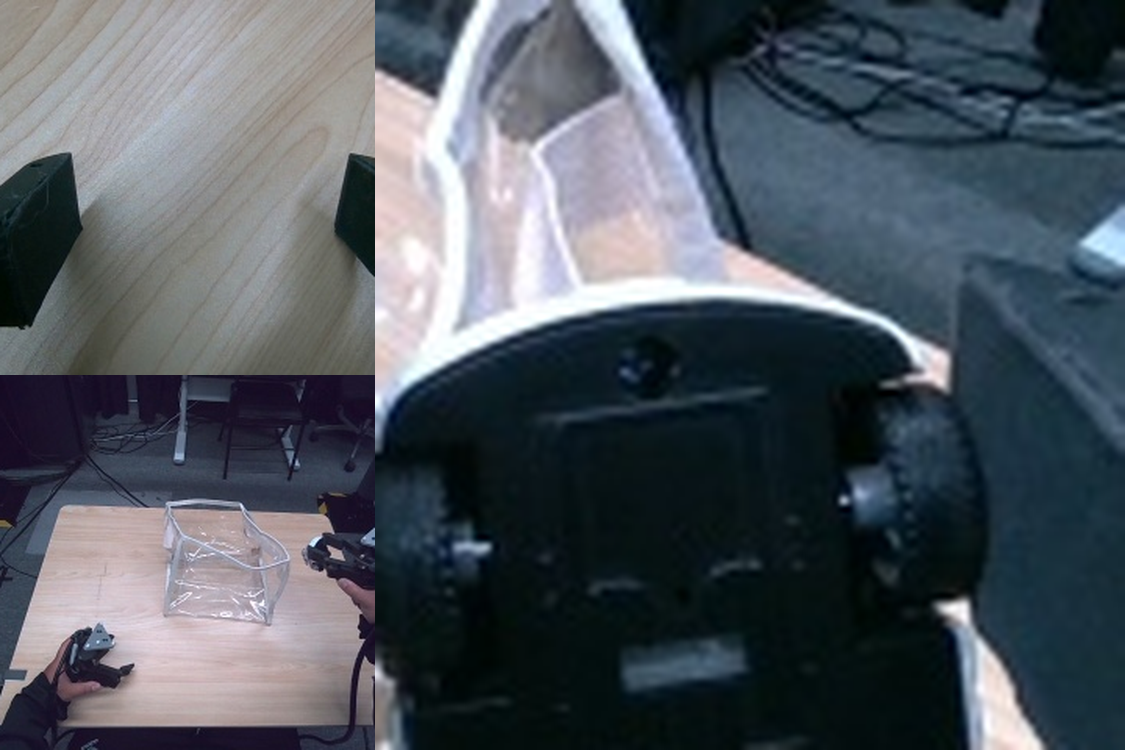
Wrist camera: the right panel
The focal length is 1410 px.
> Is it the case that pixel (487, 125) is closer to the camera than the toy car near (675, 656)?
No
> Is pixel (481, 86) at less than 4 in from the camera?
No
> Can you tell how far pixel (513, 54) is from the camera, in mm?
257 mm
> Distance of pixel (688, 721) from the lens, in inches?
3.7 in
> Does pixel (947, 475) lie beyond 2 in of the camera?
Yes
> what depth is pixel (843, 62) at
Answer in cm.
205.7 cm
